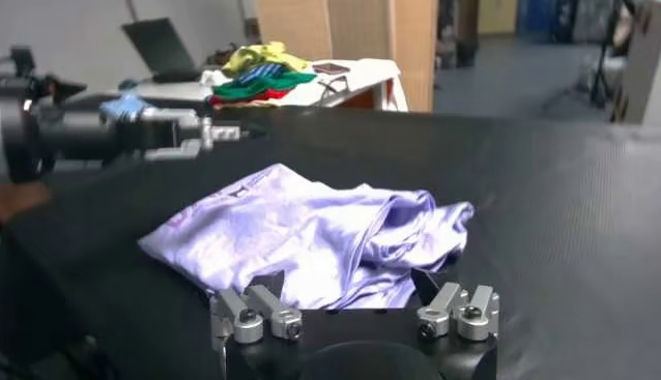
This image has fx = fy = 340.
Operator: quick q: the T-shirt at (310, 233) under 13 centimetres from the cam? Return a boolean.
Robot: False
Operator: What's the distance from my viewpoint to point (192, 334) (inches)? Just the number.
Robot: 10.8
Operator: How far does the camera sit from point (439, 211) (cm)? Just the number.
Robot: 32.9
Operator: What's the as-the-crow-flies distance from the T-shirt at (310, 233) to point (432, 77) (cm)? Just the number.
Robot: 263.2
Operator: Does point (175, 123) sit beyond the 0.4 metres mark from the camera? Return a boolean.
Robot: False
